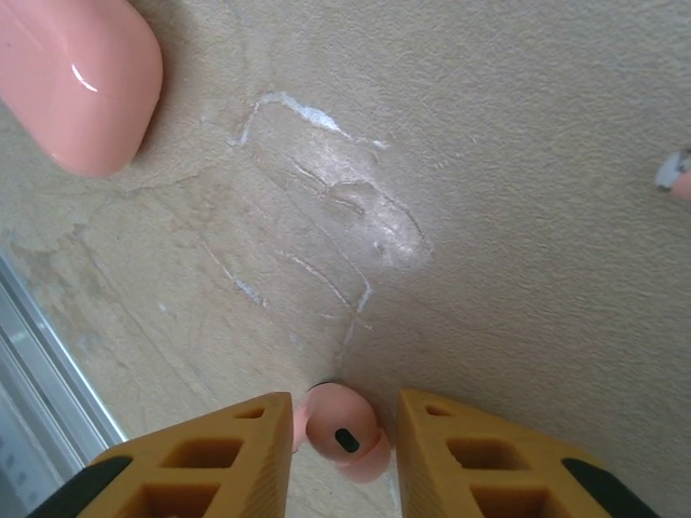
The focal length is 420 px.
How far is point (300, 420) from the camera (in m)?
0.094
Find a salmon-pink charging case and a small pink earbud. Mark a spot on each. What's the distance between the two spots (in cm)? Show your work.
Salmon-pink charging case: pixel (80, 59), depth ≈ 9.0 cm
Small pink earbud: pixel (335, 416), depth ≈ 8.7 cm
Offset across the image ≈ 9.3 cm
Depth offset = 9.0 − 8.7 = 0.3 cm
Total distance = √(offset across the image² + depth offset²) = √(9.3² + 0.3²) = 9.3 cm
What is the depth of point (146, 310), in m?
0.132
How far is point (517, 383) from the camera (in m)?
0.078
